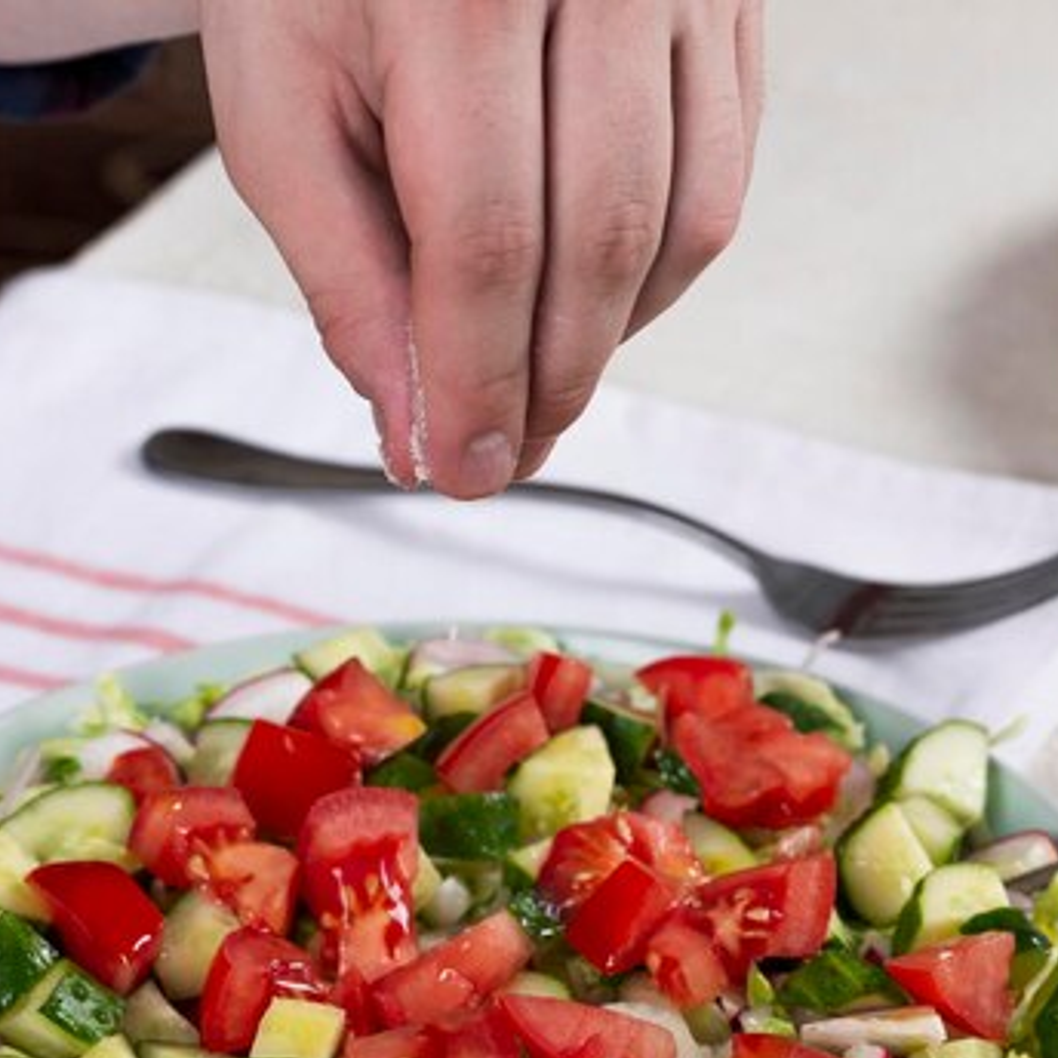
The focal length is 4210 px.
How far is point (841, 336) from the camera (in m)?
1.036
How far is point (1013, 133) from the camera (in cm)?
115.0
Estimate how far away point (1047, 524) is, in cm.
92.8
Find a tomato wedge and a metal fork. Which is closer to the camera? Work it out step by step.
Tomato wedge: pixel (361, 878), depth: about 71.7 cm
Metal fork: pixel (779, 576), depth: about 90.3 cm
Compare the depths: 71.7 < 90.3
Closer: tomato wedge
